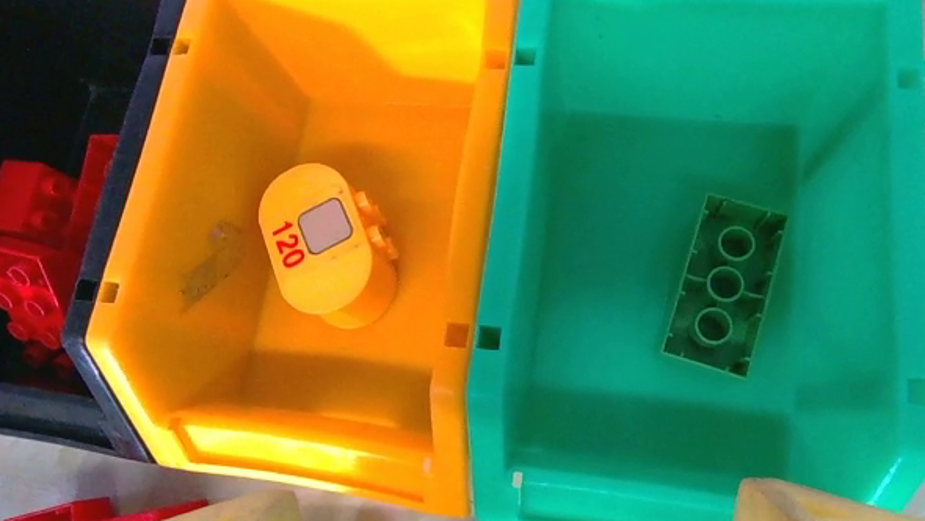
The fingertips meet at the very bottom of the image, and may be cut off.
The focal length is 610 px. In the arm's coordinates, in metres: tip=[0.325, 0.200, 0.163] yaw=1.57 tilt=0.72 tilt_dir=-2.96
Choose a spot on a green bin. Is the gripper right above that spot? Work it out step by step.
Green bin: pixel (878, 135)
Where the gripper would land: (569, 479)
Gap right in the image ≈ 0.097 m
Gap up in the image ≈ 0.096 m
Image right, in the arm's axes = (cos(yaw), sin(yaw)) = (cos(1.57), sin(1.57)) = (0.001, 1.000)
Image up, in the arm's axes = (-sin(yaw), cos(yaw)) = (-1.000, 0.001)
Move = gap right × image right + gap up × image up = 0.097 × (0.001, 1.000) + 0.096 × (-1.000, 0.001) = (-0.096, 0.097) m
New position = tip + move = (0.325, 0.200) + (-0.096, 0.097) = (0.229, 0.297) m
Length of the move = √((-0.096)² + 0.097²) = 0.136 m
Lined up (within 0.02 m)? 0.136 ≥ 0.02, so no
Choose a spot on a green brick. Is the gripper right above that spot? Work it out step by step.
Green brick: pixel (721, 281)
Where the gripper would land: (569, 479)
Gap right in the image ≈ 0.058 m
Gap up in the image ≈ 0.068 m
Image right, in the arm's axes = (cos(yaw), sin(yaw)) = (cos(1.57), sin(1.57)) = (0.001, 1.000)
Image up, in the arm's axes = (-sin(yaw), cos(yaw)) = (-1.000, 0.001)
Move = gap right × image right + gap up × image up = 0.058 × (0.001, 1.000) + 0.068 × (-1.000, 0.001) = (-0.068, 0.058) m
New position = tip + move = (0.325, 0.200) + (-0.068, 0.058) = (0.257, 0.258) m
Length of the move = √((-0.068)² + 0.058²) = 0.089 m
Lined up (within 0.02 m)? 0.089 ≥ 0.02, so no
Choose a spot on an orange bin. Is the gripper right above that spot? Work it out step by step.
Orange bin: pixel (237, 54)
Where the gripper would land: (569, 479)
Gap right in the image ≈ -0.117 m
Gap up in the image ≈ 0.156 m
Image right, in the arm's axes = (cos(yaw), sin(yaw)) = (cos(1.57), sin(1.57)) = (0.001, 1.000)
Image up, in the arm's axes = (-sin(yaw), cos(yaw)) = (-1.000, 0.001)
Move = gap right × image right + gap up × image up = -0.117 × (0.001, 1.000) + 0.156 × (-1.000, 0.001) = (-0.156, -0.117) m
New position = tip + move = (0.325, 0.200) + (-0.156, -0.117) = (0.169, 0.083) m
Length of the move = √((-0.156)² + (-0.117)²) = 0.195 m
Lined up (within 0.02 m)? 0.195 ≥ 0.02, so no
